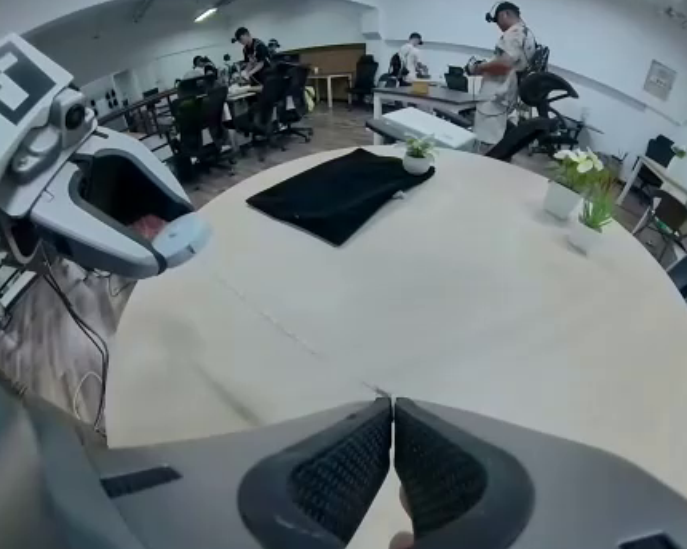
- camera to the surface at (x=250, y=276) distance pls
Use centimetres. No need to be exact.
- Approximately 32 cm.
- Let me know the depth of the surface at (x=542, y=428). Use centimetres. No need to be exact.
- Approximately 14 cm.
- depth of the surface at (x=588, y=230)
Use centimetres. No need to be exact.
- Approximately 27 cm.
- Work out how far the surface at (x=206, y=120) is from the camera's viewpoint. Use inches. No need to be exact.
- Approximately 77 in.
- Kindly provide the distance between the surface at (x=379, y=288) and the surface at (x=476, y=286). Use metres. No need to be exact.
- Approximately 0.12 m.
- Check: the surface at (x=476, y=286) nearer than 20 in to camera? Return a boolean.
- True
